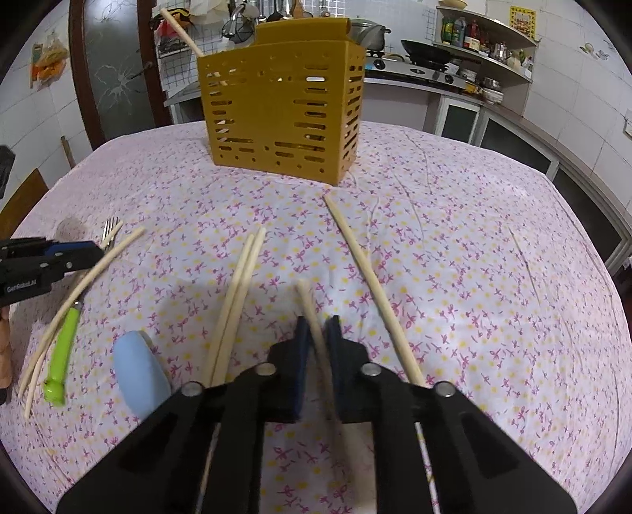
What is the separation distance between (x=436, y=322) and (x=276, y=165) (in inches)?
7.64

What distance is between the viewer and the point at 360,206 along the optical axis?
0.193 m

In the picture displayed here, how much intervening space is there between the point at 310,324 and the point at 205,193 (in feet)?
0.539

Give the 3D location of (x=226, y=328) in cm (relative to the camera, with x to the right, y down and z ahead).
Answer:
(-5.0, 3.8, 12.4)

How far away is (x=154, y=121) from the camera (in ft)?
3.501

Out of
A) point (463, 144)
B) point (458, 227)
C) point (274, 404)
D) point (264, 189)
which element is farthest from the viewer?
point (463, 144)

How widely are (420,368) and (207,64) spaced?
0.294m

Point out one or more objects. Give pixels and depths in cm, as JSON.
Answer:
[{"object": "long chopstick", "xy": [380, 292], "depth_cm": 14.0}, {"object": "blue spoon", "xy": [140, 375], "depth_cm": 9.7}, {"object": "stove", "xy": [419, 71], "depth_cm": 80.4}]

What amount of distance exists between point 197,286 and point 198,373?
5.7 centimetres

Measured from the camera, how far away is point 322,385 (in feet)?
0.351

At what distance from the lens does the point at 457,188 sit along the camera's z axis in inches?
8.70

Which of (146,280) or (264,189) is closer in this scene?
(146,280)

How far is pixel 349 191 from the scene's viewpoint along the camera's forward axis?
0.209 m

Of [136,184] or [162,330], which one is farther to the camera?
[136,184]

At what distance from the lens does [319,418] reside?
3.77 inches

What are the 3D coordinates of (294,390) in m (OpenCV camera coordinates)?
(-0.008, 0.043, 0.072)

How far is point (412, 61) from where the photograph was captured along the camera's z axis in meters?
0.931

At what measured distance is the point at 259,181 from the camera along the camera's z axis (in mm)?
218
